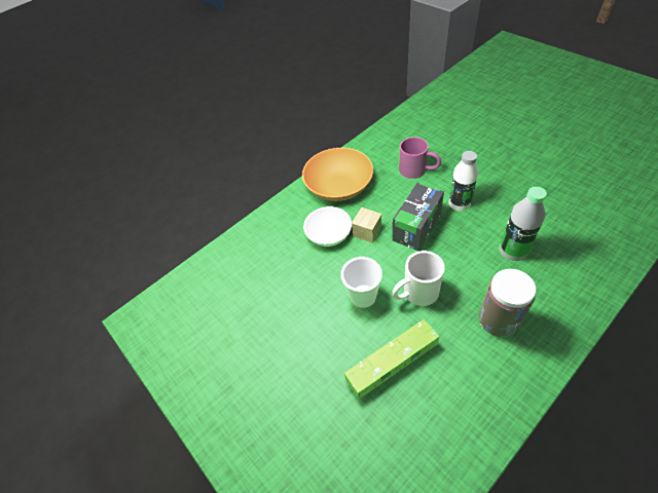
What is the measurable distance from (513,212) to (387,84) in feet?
5.924

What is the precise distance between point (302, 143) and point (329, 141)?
0.139 m

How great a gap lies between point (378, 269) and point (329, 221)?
23.5 centimetres

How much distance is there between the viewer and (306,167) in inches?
42.03

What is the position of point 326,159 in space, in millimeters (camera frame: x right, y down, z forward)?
(-7, -228, 1102)

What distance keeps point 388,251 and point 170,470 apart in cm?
99.0

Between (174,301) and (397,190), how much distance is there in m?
0.590

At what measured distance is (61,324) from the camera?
1661mm

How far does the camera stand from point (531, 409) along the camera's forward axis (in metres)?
0.715

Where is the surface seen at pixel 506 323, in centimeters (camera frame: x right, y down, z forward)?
(31.5, 13.6, 74.5)

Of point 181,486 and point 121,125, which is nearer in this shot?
point 181,486

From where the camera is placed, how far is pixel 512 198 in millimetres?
996

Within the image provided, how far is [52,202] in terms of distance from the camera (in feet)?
6.881

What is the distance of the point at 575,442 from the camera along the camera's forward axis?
4.022ft

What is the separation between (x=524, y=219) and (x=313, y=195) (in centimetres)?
50.3

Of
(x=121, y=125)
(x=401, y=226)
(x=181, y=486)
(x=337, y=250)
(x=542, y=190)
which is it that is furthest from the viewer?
(x=121, y=125)

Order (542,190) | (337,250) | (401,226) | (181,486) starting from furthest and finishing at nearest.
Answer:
1. (181,486)
2. (337,250)
3. (401,226)
4. (542,190)

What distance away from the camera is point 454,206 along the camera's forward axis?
988 millimetres

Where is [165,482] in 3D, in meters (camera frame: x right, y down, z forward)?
(-0.500, 0.719, 1.278)

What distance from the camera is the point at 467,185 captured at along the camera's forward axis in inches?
36.35

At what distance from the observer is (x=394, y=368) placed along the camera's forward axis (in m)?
0.747

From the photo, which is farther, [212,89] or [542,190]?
[212,89]

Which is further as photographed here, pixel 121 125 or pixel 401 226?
pixel 121 125
